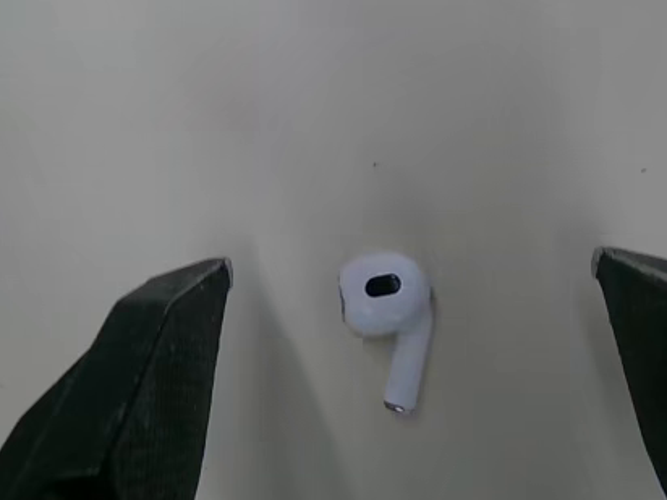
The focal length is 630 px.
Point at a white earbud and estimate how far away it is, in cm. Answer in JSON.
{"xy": [386, 290], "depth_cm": 12.2}
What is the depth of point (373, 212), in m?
0.121
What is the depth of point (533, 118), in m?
0.124
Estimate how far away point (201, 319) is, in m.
0.091
